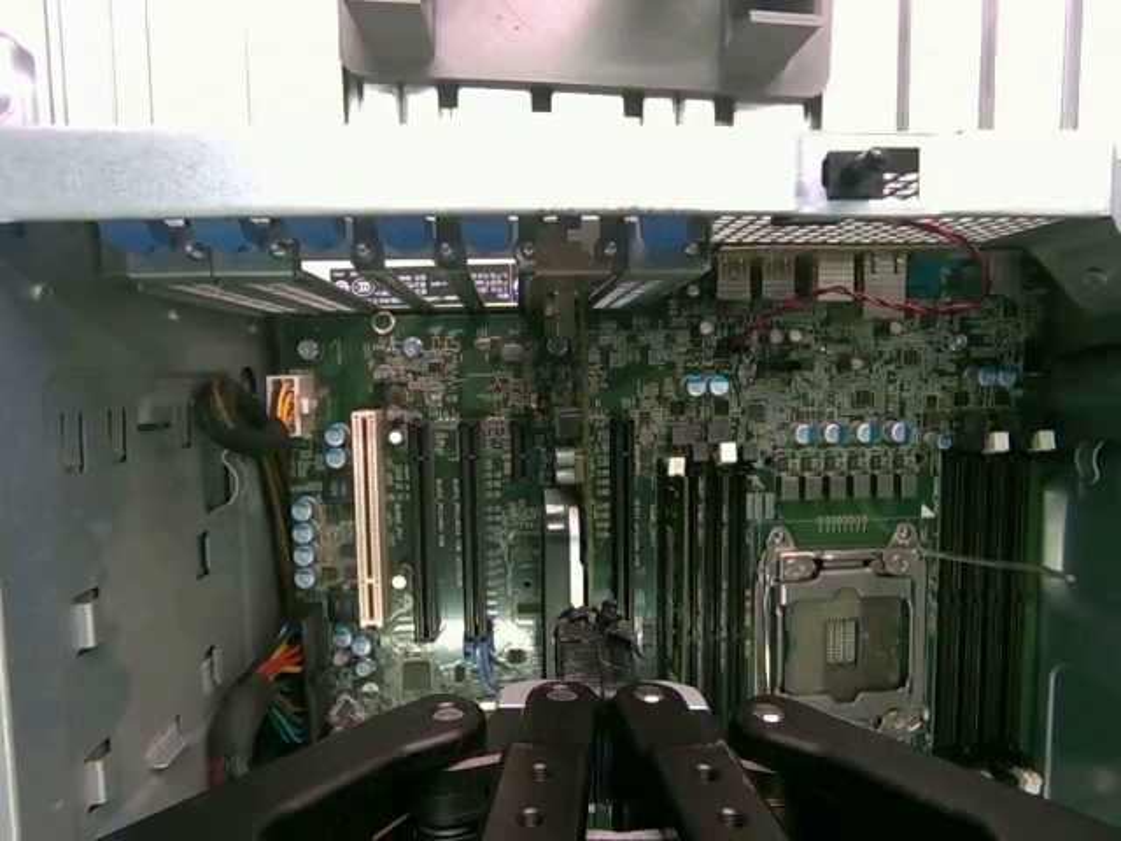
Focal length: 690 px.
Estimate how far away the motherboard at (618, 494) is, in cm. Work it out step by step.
Real size ≈ 27.5 cm
Edge pixels: (291, 491), (943, 497)
Size in pixels = √((943 − 291)² + (497 − 491)²) = 652 px
Distance from the camera = focal length × real size ÷ size in pixels = 690 × 27.5 ÷ 652 = 29.1 cm
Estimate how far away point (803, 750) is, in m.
0.088
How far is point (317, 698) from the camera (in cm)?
27.0
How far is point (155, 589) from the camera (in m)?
0.193
